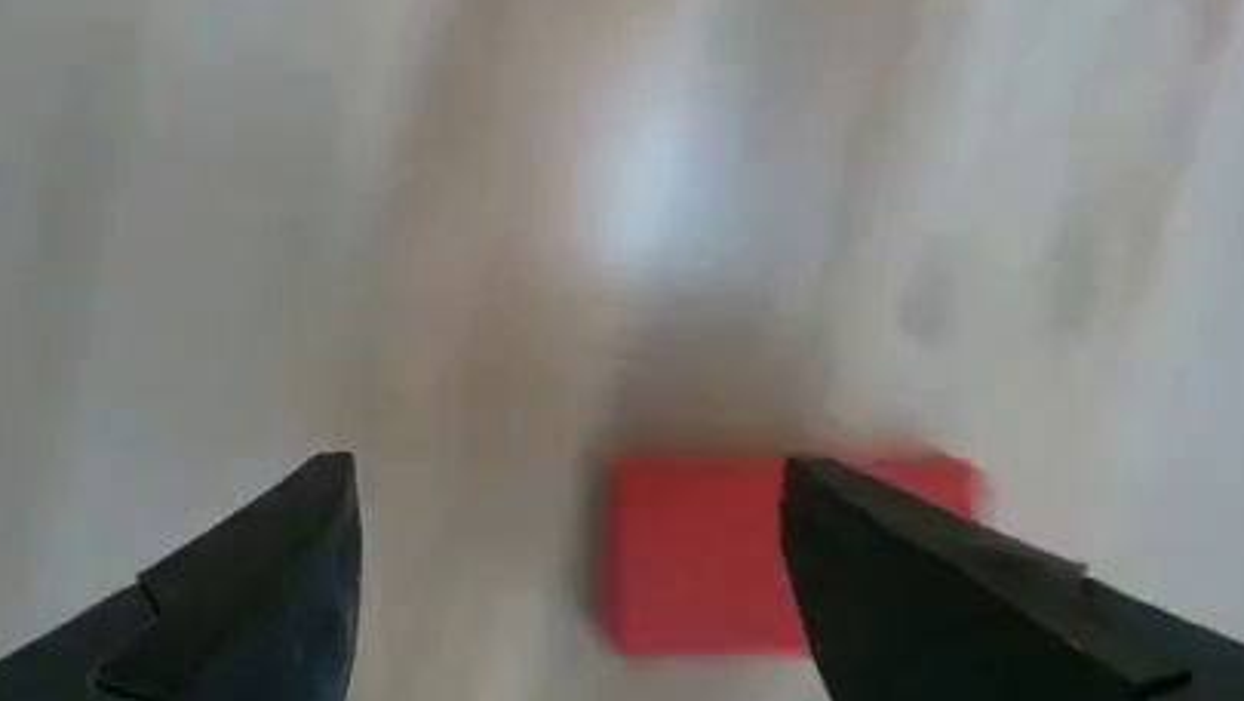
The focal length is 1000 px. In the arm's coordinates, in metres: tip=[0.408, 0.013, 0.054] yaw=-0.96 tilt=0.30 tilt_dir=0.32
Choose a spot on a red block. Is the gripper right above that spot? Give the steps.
Red block: at (695, 564)
Going straight down, the gripper lands at: (525, 415)
Offset right in the picture ≈ 0.028 m
Offset up in the picture ≈ -0.024 m
Picture right, in the arm's axes = (cos(yaw), sin(yaw)) = (cos(-0.96), sin(-0.96)) = (0.574, -0.819)
Picture up, in the arm's axes = (-sin(yaw), cos(yaw)) = (0.819, 0.574)
Move = offset right * picture right + offset up * picture up = 0.028 * (0.574, -0.819) + (-0.024) * (0.819, 0.574) = (-0.004, -0.037) m
Target = tip + move = (0.408, 0.013) + (-0.004, -0.037) = (0.404, -0.024) m
Length of the move = sqrt((-0.004)^2 + (-0.037)^2) = 0.037 m
Lined up (within 0.02 m)? 0.037 >= 0.02, so no
